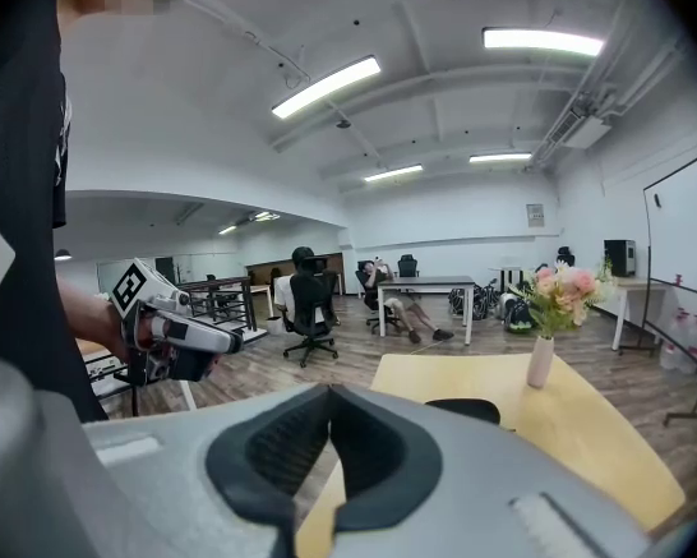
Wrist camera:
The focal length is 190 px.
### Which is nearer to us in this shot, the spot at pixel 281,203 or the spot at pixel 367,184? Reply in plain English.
The nearer to the camera, of the spot at pixel 281,203 and the spot at pixel 367,184, is the spot at pixel 281,203.

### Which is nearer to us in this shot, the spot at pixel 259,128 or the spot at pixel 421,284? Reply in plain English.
The nearer to the camera, of the spot at pixel 259,128 and the spot at pixel 421,284, is the spot at pixel 421,284.

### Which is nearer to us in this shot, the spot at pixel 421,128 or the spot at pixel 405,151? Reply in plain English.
The nearer to the camera, of the spot at pixel 421,128 and the spot at pixel 405,151, is the spot at pixel 421,128.

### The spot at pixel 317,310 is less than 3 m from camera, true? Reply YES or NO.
YES

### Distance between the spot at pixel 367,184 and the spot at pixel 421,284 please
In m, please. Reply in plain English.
The direct distance between the spot at pixel 367,184 and the spot at pixel 421,284 works out to 4.11 m.

